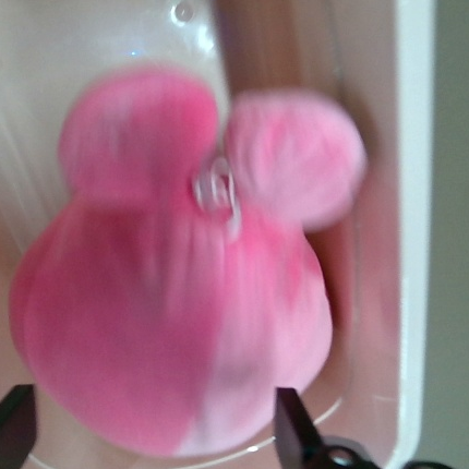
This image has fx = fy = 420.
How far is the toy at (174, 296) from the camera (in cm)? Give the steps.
Real span ~ 16.1 cm
Edge pixels: (144, 453), (212, 98)
Span in pixels = sqrt((212 - 144)**2 + (453 - 98)**2) = 361 px
Depth = focal length * real span / span in pixels = 420 * 16.1 / 361 = 18.7 cm
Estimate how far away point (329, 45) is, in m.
0.219
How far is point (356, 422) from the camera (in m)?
0.252
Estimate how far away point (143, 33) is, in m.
0.245
